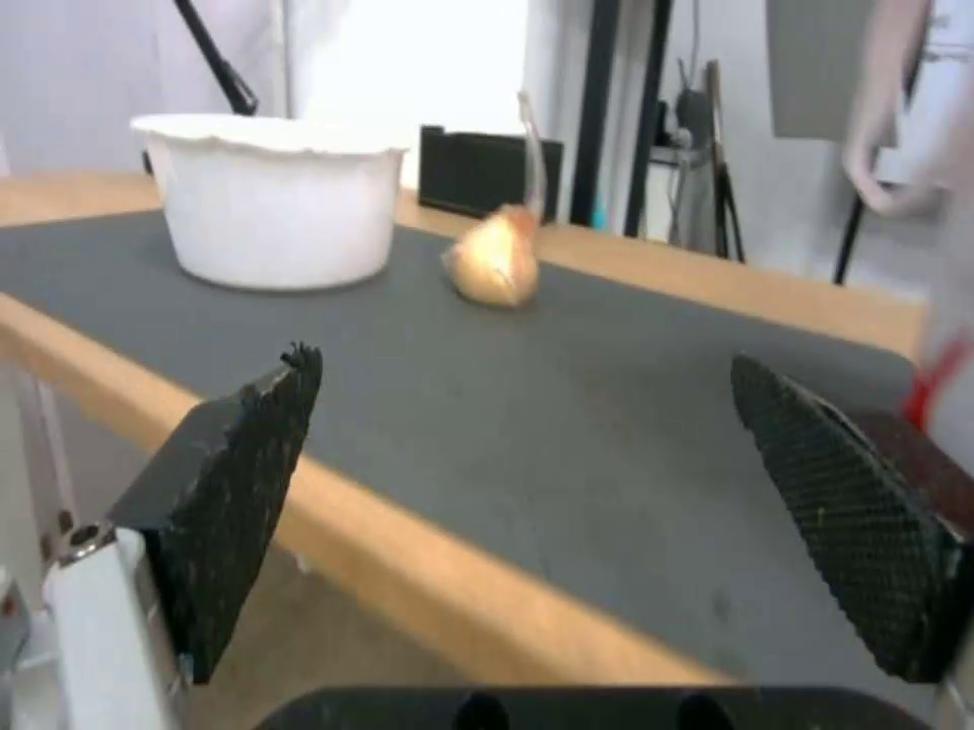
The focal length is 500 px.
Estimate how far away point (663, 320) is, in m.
0.462
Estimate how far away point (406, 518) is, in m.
0.231
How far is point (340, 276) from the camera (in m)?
0.423
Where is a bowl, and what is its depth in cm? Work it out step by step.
Position in the image: (275, 204)
Edge pixels: (160, 196), (394, 212)
Apparent size = sqrt((394 - 160)^2 + (212 - 196)^2) = 235 px
Actual size: about 19.4 cm
Depth = focal length * actual size / apparent size = 500 * 19.4 / 235 = 41.3 cm
